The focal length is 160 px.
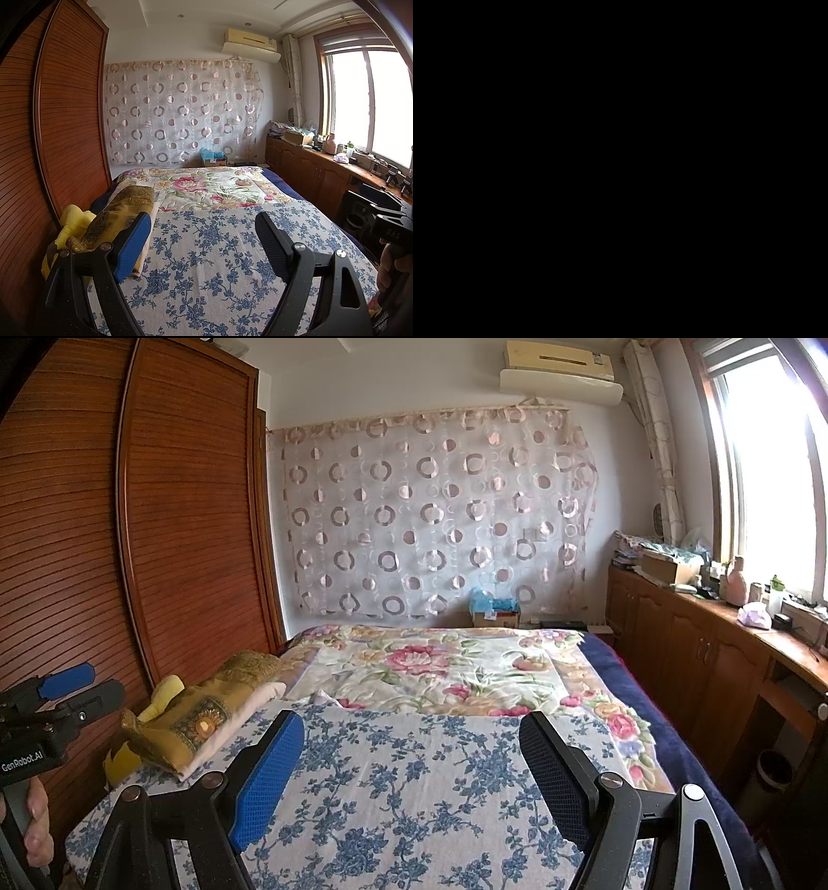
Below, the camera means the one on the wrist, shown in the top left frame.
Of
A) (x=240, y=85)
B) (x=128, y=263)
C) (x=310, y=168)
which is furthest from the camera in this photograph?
(x=240, y=85)

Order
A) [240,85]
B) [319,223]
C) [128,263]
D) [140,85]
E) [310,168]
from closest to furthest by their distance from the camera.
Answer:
[128,263]
[319,223]
[310,168]
[140,85]
[240,85]

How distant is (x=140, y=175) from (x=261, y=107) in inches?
74.14

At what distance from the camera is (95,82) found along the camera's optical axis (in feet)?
2.695

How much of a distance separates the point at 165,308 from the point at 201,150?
2.050m

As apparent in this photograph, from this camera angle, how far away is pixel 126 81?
1.652 m

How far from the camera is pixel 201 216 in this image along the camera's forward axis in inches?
17.61

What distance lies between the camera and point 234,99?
1984 mm

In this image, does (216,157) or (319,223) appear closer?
(319,223)

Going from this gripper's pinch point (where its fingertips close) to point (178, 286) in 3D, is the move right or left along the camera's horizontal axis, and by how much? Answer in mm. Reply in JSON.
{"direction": "left", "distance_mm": 44}

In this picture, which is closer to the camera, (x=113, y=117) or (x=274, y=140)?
(x=113, y=117)

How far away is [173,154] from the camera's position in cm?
211.4

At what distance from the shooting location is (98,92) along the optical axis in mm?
905

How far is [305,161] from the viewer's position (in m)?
1.513

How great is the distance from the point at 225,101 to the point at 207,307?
216.4 centimetres

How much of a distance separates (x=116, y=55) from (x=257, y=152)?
252.4 cm

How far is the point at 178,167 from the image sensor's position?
217.9cm

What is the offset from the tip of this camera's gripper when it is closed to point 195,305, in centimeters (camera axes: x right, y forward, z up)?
(-1.2, 7.1, -18.4)

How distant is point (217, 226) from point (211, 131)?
6.041 ft

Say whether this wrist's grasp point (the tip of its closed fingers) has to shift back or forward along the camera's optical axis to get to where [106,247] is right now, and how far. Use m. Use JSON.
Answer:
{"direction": "back", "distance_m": 0.061}

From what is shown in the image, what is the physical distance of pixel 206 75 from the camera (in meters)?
1.811

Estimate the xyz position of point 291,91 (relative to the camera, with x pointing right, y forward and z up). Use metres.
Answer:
(1.294, 1.822, 1.205)

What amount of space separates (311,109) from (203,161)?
1680 mm

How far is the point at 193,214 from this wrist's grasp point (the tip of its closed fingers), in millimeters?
336

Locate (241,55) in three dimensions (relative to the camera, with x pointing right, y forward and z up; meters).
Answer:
(0.546, 1.737, 1.659)

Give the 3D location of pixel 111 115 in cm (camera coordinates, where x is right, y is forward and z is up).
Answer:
(-121.0, 177.3, 78.7)

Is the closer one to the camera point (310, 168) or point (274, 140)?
point (310, 168)
